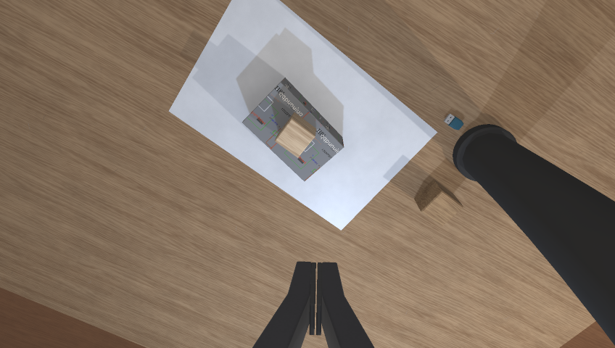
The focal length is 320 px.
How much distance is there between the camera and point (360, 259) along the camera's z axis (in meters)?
0.602

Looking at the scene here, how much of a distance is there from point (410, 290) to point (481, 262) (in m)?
0.142

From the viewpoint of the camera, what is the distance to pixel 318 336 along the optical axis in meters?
0.691

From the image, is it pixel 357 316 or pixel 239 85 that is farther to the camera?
pixel 357 316

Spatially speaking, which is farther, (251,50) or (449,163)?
(449,163)

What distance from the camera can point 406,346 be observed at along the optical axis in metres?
0.687

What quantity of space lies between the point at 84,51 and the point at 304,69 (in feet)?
1.098

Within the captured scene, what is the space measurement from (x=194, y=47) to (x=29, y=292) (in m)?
0.666

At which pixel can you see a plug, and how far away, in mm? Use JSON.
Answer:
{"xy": [453, 122], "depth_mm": 477}

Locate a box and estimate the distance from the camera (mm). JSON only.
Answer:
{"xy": [277, 118], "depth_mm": 448}

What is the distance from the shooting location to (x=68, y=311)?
0.707m

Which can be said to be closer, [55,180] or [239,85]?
[239,85]

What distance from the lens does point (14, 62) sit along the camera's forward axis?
0.491 m

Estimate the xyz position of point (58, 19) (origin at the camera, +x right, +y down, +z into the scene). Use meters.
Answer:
(-0.364, -0.225, 0.462)

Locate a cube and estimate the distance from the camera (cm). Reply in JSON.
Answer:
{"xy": [296, 135], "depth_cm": 41.6}

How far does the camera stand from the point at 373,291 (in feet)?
2.073

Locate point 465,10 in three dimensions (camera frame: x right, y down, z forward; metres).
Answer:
(0.214, -0.221, 0.426)

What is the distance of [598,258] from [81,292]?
85.3 centimetres

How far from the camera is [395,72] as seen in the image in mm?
463

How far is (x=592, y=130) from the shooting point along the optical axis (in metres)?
0.479
